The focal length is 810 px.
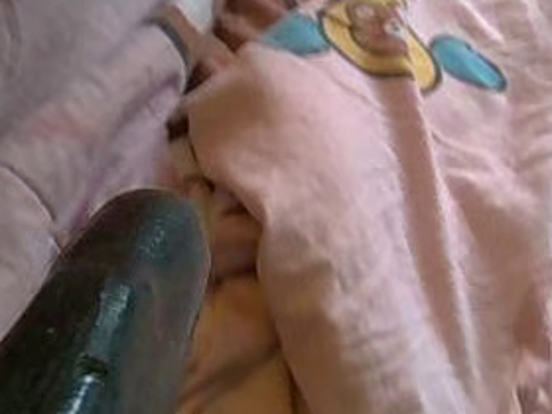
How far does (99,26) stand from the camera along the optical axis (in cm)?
42.4

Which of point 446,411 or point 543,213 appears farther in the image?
point 543,213

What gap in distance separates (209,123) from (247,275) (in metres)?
0.076

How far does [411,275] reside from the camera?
0.334m

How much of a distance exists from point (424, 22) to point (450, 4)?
33mm

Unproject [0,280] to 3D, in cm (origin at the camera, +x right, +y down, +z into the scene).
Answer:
(-11.1, 3.0, 33.0)

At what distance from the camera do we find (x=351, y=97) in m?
0.372

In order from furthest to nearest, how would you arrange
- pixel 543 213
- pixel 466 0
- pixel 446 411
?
pixel 466 0, pixel 543 213, pixel 446 411

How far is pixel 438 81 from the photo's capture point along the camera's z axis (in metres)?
0.419

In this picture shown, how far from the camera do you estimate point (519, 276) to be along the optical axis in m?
0.357

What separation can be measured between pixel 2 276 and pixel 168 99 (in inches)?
5.18

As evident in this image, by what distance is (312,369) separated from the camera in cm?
30.1

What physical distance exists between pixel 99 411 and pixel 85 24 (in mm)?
382

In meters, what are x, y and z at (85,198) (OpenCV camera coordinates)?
(-0.088, -0.004, 0.372)

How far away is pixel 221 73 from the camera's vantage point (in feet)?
1.238

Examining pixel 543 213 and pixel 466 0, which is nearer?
pixel 543 213

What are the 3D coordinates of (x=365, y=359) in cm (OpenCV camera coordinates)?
(3.3, 5.8, 29.7)

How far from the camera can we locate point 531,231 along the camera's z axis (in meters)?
0.369

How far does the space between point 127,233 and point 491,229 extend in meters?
0.301

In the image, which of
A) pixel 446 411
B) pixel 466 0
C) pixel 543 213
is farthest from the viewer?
pixel 466 0

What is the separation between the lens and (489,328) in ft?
1.128

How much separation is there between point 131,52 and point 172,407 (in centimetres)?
35.2
